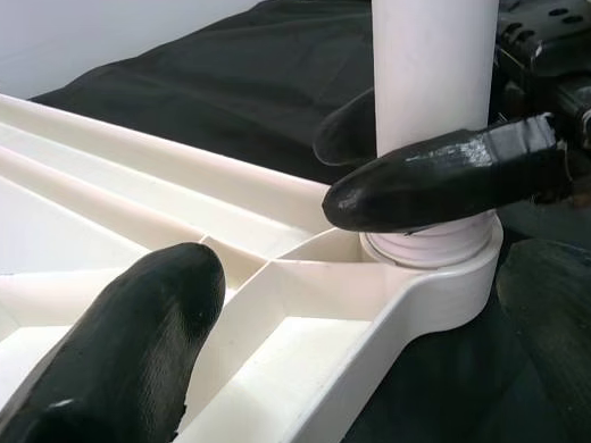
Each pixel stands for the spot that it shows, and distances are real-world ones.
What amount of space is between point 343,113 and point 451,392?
0.120m

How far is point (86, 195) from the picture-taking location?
26.3 centimetres

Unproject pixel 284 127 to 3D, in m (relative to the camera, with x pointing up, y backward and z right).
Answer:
(0.067, -0.336, -0.007)

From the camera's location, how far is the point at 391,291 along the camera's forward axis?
181 millimetres

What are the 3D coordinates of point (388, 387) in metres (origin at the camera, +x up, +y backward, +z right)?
(-0.064, -0.175, 0.036)

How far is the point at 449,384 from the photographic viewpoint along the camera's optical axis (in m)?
0.171

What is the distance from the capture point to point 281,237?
0.767ft

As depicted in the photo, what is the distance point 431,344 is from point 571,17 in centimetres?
12.7

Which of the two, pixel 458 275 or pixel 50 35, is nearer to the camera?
pixel 458 275

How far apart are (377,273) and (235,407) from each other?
2.82 inches

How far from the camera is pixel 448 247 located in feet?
0.563

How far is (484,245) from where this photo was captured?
0.590ft

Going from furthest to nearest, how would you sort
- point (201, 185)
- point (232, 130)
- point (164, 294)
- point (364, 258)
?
point (232, 130) > point (201, 185) > point (364, 258) > point (164, 294)

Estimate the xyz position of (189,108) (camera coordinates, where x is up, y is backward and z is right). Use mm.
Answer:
(92, -388, -86)

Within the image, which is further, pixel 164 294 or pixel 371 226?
pixel 371 226

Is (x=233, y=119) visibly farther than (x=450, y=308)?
Yes

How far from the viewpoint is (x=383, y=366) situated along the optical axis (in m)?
0.173

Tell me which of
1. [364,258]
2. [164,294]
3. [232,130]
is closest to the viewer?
[164,294]

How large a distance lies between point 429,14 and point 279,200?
0.406ft

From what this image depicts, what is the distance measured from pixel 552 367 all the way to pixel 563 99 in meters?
0.093

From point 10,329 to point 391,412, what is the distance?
163 mm

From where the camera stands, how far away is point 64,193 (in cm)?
27.6

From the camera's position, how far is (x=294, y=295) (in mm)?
188
